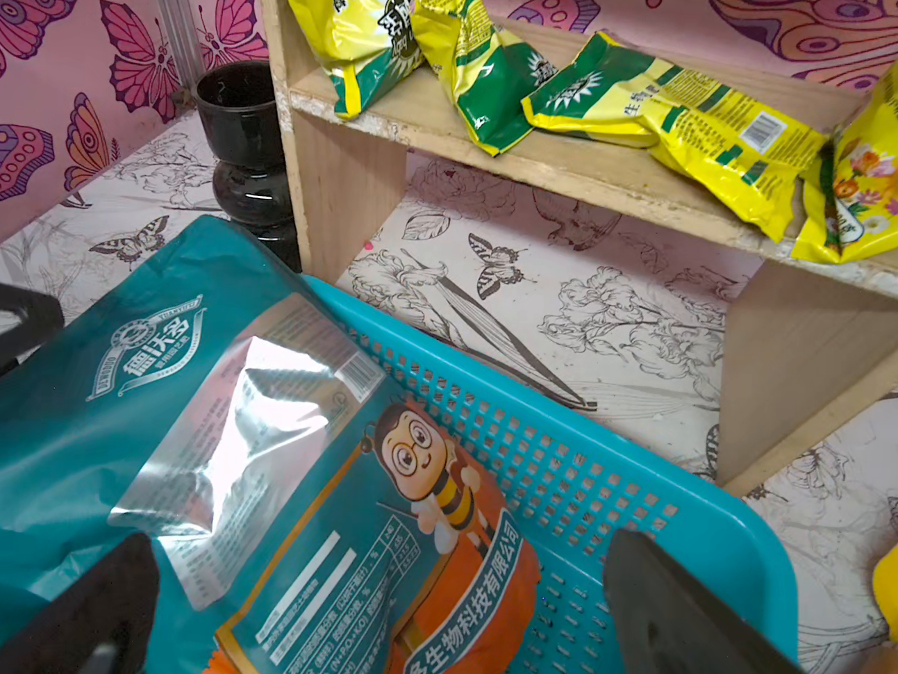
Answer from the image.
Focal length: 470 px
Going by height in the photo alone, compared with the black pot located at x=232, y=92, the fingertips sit lower.
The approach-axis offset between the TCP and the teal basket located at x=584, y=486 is 147 mm.
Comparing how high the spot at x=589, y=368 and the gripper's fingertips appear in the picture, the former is higher.
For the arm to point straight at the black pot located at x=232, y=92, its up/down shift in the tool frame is 51 mm up.
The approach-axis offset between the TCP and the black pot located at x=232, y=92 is 393 mm.
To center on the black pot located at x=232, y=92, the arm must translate left.
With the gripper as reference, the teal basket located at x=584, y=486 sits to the right.
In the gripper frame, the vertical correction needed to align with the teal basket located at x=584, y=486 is 139 mm down.
